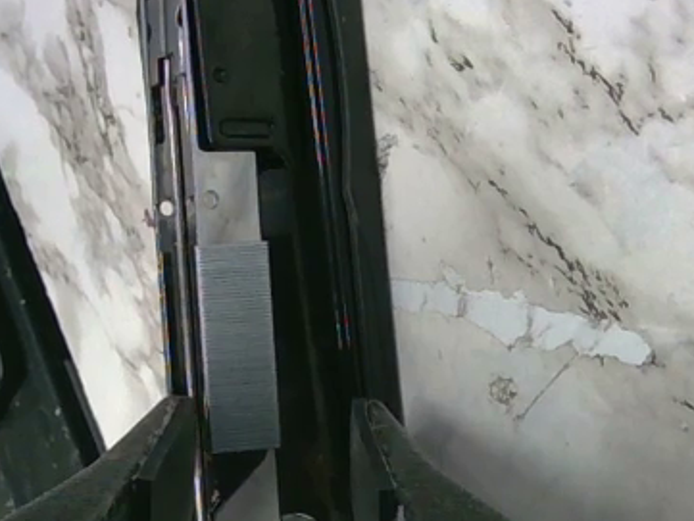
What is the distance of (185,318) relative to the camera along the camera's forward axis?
14.9 centimetres

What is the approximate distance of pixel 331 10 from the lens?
0.505 ft

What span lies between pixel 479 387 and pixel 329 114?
0.184ft

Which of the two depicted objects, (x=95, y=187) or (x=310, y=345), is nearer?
(x=310, y=345)

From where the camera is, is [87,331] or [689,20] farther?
[87,331]

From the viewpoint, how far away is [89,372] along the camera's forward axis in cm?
26.2

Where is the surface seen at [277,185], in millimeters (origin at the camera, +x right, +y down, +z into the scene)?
(-13, -14, 158)

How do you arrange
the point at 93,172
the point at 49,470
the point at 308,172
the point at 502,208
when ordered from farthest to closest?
the point at 49,470, the point at 93,172, the point at 308,172, the point at 502,208

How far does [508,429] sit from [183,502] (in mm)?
55

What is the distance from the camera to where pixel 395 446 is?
0.373 ft

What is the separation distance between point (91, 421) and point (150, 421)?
151 millimetres

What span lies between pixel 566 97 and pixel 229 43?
6.2 centimetres

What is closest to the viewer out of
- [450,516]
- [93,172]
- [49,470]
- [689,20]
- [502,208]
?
[450,516]

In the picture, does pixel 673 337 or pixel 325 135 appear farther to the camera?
pixel 325 135

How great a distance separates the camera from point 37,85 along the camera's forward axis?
27.3 cm

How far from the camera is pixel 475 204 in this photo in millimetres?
141

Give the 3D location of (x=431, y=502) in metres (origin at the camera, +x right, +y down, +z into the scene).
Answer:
(0.009, 0.027, 0.093)

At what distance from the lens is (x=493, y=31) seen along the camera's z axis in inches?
5.34

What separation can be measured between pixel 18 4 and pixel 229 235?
0.175m

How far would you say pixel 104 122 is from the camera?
23.9cm

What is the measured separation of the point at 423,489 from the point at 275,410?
5.7 centimetres

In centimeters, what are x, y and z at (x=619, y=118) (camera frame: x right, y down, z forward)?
(3.8, -2.0, 12.1)

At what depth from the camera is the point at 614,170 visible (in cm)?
12.2
